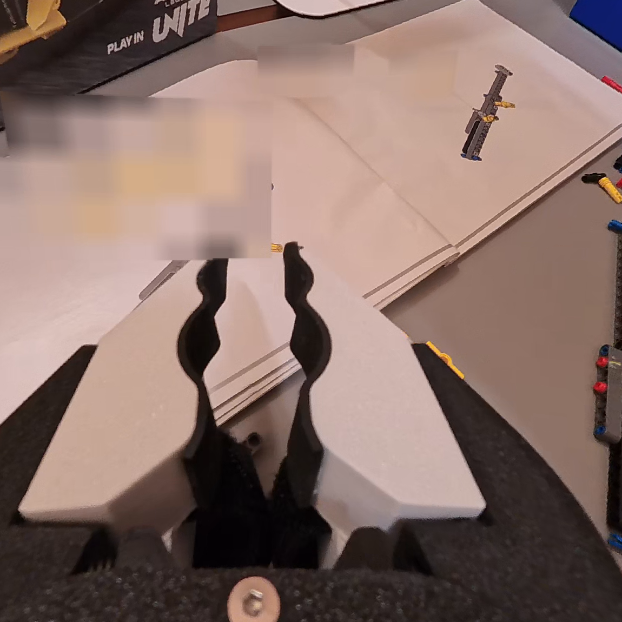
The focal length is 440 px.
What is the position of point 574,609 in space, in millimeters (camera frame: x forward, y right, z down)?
(58, 31, 36)

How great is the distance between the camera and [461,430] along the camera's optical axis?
80 millimetres

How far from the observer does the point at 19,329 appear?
18.8 cm

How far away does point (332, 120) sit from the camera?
30.3cm

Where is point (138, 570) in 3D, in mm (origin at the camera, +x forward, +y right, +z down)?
(54, -23, 33)

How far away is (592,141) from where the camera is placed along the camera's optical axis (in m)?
0.356

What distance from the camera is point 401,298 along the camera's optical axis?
0.818ft

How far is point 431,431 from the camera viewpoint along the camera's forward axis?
79mm

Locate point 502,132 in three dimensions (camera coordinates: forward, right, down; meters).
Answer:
(0.339, 0.138, -0.133)

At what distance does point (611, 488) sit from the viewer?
22.1 centimetres

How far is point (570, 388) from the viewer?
0.806ft

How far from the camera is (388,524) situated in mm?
66
